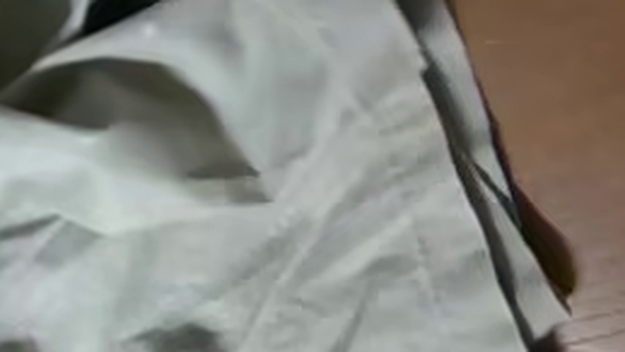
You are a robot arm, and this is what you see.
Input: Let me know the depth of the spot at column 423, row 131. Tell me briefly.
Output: The depth is 0.226 m.
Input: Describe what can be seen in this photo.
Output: A pale, greyish-white piece of fabric fills most of the view, with creases and layered edges. A brown, wood-like surface shows along the right side. The picture is close up and rather blurry.
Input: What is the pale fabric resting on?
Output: a brown wooden surface
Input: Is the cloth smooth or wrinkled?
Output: The cloth is wrinkled.
